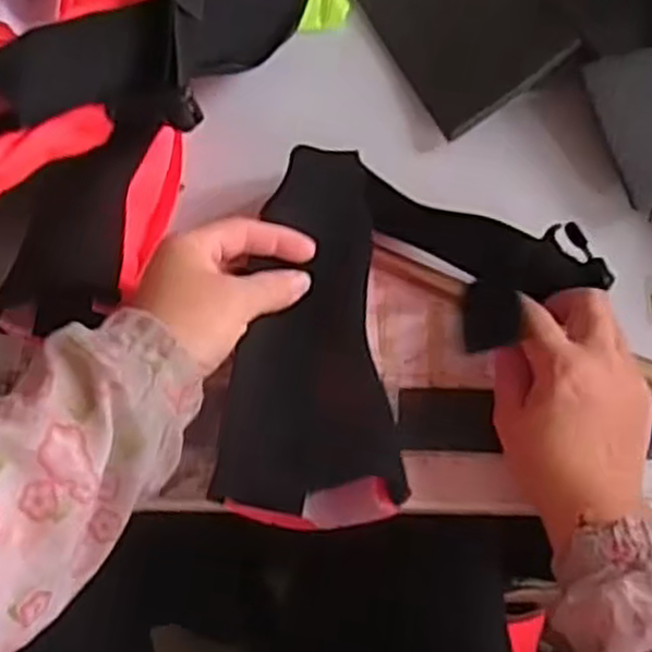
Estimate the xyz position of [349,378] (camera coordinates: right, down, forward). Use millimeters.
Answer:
(12, 28, 466)

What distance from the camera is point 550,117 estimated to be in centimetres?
57.6

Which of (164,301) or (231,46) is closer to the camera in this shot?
(164,301)

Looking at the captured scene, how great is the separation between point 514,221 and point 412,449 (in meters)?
0.167

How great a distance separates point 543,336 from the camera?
18.41 inches

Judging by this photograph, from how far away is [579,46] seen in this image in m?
0.563

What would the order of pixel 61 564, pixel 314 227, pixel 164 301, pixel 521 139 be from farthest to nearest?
pixel 521 139
pixel 314 227
pixel 164 301
pixel 61 564

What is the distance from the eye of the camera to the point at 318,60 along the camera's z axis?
1.984 feet

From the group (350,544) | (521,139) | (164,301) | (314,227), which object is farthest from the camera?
(350,544)

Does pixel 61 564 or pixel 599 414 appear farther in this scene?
pixel 599 414

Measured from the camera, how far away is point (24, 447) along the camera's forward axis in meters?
0.358

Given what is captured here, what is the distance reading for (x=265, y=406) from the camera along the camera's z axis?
46.2 centimetres

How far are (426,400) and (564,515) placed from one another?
106mm

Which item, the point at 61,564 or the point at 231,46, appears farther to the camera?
the point at 231,46

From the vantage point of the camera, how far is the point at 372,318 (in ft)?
1.794

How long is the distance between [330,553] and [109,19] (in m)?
0.497

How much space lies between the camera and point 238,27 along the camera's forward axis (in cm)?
57.9

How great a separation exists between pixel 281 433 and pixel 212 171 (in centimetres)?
21.1

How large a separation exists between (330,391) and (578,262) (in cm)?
17.3

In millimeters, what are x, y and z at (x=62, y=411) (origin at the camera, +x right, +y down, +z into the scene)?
(-115, 37, 372)

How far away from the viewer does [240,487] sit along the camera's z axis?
437mm

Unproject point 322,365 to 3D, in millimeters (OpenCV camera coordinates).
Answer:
(-3, 22, 471)
